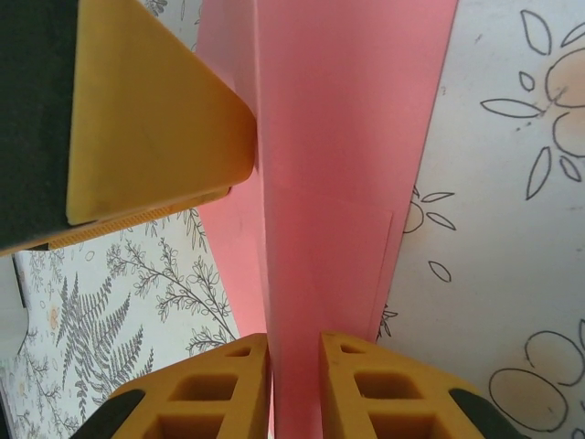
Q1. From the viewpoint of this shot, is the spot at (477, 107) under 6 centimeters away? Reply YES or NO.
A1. NO.

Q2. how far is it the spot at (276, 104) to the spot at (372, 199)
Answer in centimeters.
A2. 3.6 centimeters.

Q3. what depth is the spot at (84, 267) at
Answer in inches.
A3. 8.2 inches.

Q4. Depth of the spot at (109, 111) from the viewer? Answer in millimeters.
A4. 50 millimeters.

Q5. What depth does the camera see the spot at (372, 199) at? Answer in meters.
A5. 0.087 meters.

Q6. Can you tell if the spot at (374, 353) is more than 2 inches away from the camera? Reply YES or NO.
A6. YES.

